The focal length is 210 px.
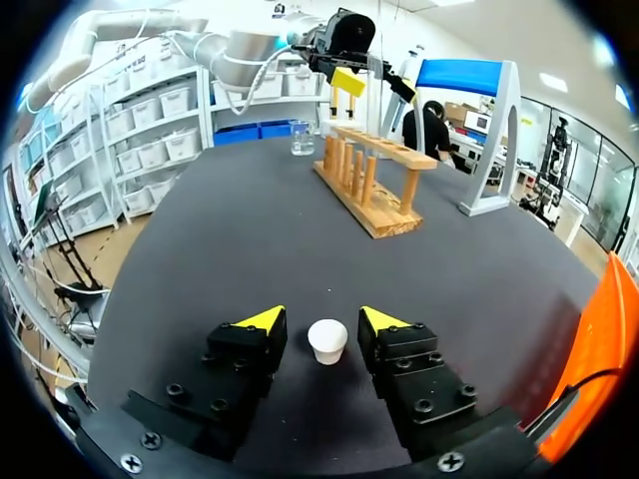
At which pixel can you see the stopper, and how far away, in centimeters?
(327, 341), 10.0 centimeters

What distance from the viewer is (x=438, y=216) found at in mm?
262

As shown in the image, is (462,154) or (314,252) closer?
(314,252)

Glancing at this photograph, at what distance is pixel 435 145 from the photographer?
1.364 meters

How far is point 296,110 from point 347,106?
0.624 meters

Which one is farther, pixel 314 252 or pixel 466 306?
pixel 314 252

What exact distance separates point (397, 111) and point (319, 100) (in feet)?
5.303

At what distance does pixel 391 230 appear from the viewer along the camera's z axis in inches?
8.65

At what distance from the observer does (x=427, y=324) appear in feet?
0.433

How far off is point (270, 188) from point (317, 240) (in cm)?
15.9

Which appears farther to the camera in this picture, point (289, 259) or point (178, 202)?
point (178, 202)

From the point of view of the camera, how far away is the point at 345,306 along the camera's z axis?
0.150 metres

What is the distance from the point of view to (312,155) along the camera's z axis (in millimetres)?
497

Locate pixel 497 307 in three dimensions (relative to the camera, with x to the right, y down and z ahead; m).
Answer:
(0.157, 0.067, 0.133)

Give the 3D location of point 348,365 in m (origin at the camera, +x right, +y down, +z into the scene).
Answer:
(0.016, 0.082, 0.111)

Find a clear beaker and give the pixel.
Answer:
(301, 137)

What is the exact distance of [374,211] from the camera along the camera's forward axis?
23.9 centimetres

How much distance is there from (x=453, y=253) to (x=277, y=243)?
18.9 cm

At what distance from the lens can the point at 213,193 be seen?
1.040 feet
